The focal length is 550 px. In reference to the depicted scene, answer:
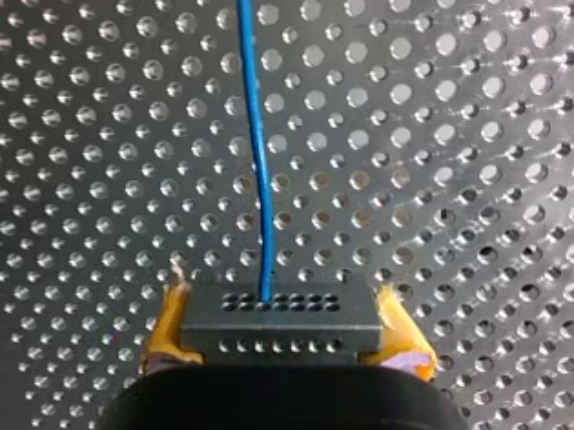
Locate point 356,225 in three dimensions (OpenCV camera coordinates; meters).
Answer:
(0.035, 0.005, 0.280)

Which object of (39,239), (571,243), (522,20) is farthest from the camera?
(39,239)

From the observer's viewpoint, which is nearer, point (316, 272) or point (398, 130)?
point (398, 130)

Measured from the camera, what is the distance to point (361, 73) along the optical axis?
259 mm

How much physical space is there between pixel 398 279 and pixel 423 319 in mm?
26

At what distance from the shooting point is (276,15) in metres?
0.26

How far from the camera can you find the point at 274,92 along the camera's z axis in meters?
0.27

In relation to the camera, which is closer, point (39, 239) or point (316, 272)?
point (316, 272)

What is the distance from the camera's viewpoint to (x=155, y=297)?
0.31 metres

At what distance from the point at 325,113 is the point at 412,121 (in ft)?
0.14

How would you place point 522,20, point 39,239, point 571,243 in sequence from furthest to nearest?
point 39,239 → point 571,243 → point 522,20

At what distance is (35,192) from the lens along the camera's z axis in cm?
30.5

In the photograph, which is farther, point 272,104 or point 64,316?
point 64,316

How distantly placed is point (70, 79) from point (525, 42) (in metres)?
0.22

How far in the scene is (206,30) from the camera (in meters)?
0.27

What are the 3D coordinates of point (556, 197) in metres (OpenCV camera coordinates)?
(0.126, -0.008, 0.262)

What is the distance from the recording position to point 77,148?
29.2 cm

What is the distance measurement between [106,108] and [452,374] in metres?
0.23

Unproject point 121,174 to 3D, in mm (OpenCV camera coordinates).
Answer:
(-89, -22, 292)

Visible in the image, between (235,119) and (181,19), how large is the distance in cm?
5.3

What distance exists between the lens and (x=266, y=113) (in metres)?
0.27

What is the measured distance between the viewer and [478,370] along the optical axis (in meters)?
0.29

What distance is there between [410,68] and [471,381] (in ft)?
0.54
